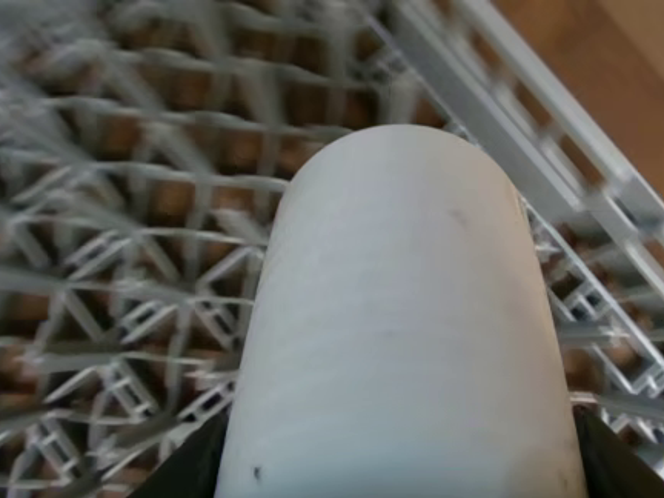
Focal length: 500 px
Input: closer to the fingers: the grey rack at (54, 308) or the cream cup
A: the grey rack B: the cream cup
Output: B
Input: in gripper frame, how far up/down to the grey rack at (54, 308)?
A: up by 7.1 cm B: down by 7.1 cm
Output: B
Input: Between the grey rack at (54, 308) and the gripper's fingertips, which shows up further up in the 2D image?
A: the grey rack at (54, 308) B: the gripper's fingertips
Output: A
